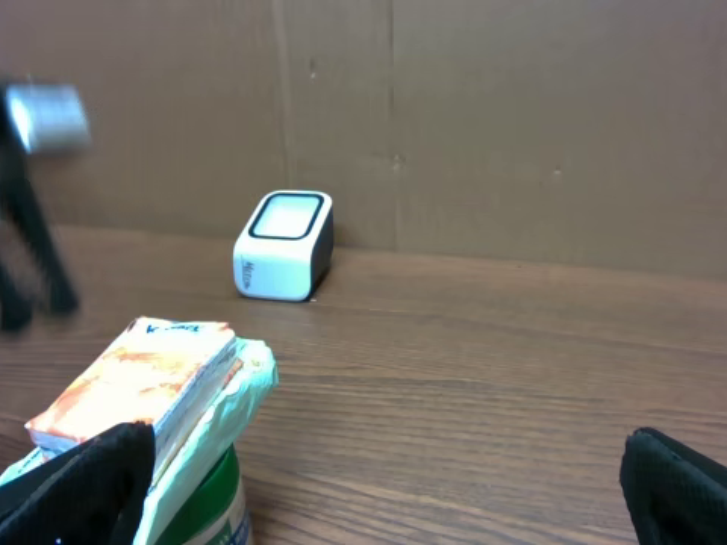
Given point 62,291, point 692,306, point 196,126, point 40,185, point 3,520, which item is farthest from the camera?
point 40,185

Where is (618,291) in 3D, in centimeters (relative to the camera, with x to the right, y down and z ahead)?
(28.1, 2.1, 52.4)

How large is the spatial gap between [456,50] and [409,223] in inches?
8.32

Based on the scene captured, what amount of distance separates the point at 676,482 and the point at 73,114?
32.3 cm

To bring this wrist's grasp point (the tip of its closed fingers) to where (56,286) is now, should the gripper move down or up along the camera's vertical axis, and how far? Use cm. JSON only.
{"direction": "up", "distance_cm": 2.7}

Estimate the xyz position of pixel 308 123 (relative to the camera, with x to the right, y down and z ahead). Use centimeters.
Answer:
(-6.8, -18.7, 62.1)

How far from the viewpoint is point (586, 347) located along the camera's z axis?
1.421 ft

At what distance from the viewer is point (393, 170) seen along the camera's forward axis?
2.005ft

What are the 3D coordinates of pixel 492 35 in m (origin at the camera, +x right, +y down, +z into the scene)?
(0.139, -0.252, 0.513)

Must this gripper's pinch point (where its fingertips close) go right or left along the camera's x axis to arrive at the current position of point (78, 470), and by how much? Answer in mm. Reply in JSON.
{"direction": "left", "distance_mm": 48}

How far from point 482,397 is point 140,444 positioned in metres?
0.324

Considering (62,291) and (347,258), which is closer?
(62,291)

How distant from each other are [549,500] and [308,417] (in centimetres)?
17.7

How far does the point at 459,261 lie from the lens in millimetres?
618

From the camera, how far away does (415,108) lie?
0.571 metres

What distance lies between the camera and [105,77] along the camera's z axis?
689 mm

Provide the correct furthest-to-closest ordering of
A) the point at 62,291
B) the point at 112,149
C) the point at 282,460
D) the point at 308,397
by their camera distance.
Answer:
the point at 112,149 > the point at 308,397 > the point at 282,460 > the point at 62,291

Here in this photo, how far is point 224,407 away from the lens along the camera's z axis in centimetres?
21.0

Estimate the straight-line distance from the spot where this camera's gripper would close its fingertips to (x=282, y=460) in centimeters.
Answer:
26.6

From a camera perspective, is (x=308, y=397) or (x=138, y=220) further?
(x=138, y=220)

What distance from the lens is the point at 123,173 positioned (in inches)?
29.41

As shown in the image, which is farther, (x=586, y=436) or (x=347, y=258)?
(x=347, y=258)

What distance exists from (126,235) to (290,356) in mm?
439

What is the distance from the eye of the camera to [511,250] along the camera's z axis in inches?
23.82

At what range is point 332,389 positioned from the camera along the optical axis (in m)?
0.402

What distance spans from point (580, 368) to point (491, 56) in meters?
0.339

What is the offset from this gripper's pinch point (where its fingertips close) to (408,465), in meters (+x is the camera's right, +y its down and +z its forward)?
(0.025, 0.094, 0.230)
